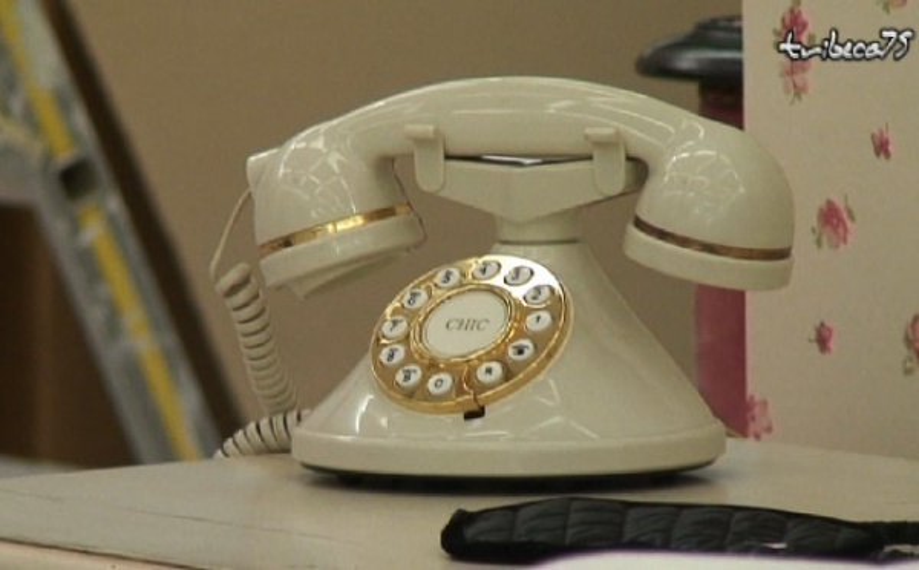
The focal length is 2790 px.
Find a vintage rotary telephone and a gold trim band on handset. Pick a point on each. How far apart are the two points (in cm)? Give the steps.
Vintage rotary telephone: pixel (520, 298), depth ≈ 115.3 cm
Gold trim band on handset: pixel (709, 245), depth ≈ 110.6 cm
Gap across the image ≈ 7.7 cm
Depth gap = 115.3 - 110.6 = 4.7 cm
Total distance = sqrt(gap across the image^2 + depth gap^2) = sqrt(7.7^2 + 4.7^2) = 9.0 cm
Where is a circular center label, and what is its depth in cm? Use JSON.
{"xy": [466, 324], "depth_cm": 114.9}
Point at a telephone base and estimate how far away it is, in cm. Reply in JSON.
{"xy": [509, 455], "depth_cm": 109.3}
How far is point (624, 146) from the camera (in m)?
1.14
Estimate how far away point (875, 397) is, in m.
1.36
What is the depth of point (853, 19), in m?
1.35
